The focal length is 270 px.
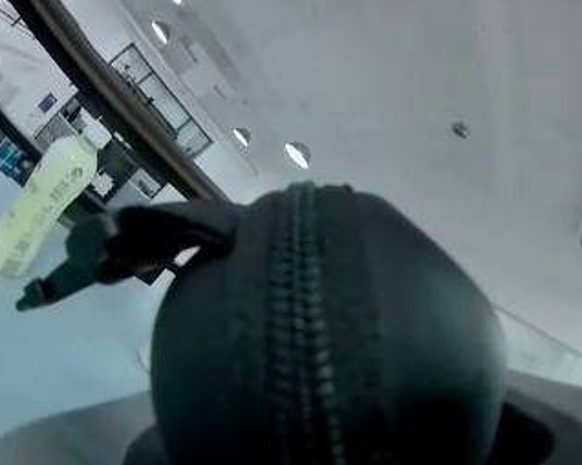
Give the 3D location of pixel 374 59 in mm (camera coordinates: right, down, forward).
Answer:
(967, -2234, 3060)

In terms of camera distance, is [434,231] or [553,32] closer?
[553,32]

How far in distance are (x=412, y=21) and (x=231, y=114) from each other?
4.963 metres

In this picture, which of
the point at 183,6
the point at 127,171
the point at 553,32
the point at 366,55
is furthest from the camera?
the point at 127,171

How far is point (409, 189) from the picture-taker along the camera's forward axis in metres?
4.145

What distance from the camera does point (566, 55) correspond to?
4.196 ft

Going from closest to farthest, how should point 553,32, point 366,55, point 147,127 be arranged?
point 147,127 < point 553,32 < point 366,55

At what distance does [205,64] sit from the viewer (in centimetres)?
525.6

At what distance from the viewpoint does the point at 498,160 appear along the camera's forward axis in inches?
107.95

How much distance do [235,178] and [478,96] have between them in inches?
233.02

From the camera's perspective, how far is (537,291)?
7.695 ft

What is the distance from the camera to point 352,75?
139.29 inches

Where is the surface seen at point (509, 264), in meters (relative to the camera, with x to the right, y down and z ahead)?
(2.661, 0.420, 2.699)

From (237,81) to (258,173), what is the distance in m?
2.266

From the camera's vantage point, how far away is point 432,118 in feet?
10.252

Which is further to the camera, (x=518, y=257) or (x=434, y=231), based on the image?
(x=434, y=231)

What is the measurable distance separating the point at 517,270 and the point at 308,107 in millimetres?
4251

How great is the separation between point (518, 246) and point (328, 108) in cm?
364.2

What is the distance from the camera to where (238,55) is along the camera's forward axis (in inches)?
187.47

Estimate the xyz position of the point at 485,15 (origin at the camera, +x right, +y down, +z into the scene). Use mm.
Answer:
(1589, -1961, 1632)

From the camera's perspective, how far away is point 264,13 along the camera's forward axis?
3.504 m

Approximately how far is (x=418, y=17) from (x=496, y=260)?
9.939 ft

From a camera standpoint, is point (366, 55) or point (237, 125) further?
point (237, 125)
